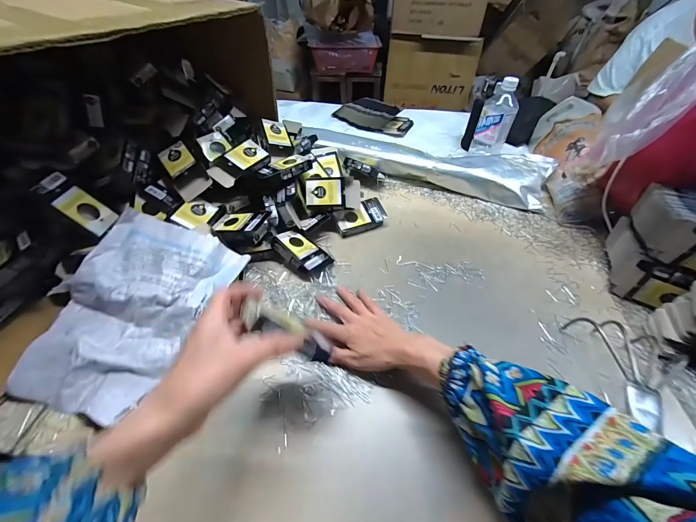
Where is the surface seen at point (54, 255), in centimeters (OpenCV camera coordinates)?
(-40.7, -0.7, 41.8)

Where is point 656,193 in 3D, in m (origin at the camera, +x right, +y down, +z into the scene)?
(0.476, -0.104, 0.464)

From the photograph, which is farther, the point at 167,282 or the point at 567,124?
the point at 567,124

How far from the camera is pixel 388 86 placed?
84.73 inches

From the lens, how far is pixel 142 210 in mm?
472

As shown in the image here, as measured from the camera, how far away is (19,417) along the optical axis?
339 millimetres

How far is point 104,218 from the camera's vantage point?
42.9 centimetres

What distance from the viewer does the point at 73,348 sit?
357mm

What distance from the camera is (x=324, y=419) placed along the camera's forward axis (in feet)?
1.147

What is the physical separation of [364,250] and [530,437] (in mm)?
374

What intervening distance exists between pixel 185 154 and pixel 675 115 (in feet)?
2.361

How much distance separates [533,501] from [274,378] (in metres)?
0.280

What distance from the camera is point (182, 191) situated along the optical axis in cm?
48.8

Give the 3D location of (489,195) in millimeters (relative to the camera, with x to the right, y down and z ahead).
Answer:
(308, -142, 656)

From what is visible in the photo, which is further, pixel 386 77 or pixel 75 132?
pixel 386 77

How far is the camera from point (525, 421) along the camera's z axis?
0.777 feet

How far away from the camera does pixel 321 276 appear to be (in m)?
0.492

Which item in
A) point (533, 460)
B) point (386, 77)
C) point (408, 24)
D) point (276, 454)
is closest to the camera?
point (533, 460)

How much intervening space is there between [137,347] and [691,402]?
694 millimetres

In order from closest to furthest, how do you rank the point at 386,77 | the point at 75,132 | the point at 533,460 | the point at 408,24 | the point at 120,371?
1. the point at 533,460
2. the point at 120,371
3. the point at 75,132
4. the point at 408,24
5. the point at 386,77

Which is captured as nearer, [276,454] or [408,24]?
[276,454]

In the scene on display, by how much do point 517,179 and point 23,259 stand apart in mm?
829

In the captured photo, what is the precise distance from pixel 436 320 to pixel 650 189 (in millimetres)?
407
